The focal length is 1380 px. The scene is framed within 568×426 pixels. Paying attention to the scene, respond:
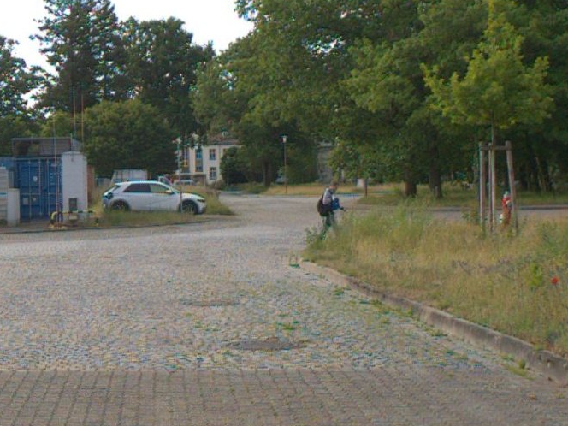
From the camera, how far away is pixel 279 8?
71.2m

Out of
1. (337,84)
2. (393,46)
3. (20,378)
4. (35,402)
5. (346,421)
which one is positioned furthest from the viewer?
(337,84)

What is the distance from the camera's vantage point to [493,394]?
9.90 metres

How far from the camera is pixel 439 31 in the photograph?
6227cm

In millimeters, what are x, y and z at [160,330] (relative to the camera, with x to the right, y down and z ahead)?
(-1289, 1175, 14446)

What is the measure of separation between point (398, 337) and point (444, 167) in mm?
64905

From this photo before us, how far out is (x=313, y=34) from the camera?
232 feet

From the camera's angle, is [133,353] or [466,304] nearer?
[133,353]

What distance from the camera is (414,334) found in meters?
13.9

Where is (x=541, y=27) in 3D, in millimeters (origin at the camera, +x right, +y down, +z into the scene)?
(11211, -7770, 62914)

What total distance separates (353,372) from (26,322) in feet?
19.1

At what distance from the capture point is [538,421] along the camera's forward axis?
891cm

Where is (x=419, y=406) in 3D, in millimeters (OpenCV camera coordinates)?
(882, 1217, 9376)

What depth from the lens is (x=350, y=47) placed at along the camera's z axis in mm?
70217

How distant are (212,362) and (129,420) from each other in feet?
8.68

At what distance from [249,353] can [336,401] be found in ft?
9.22

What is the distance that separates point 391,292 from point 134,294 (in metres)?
3.72

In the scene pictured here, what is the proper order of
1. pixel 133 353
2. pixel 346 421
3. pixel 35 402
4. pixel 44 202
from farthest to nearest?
pixel 44 202 > pixel 133 353 > pixel 35 402 > pixel 346 421

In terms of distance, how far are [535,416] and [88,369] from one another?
3.87 meters

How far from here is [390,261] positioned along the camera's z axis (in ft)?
76.2

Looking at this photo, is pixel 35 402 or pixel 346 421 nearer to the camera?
pixel 346 421

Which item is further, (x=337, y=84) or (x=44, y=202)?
(x=337, y=84)

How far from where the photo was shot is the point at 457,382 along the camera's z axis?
10464 mm
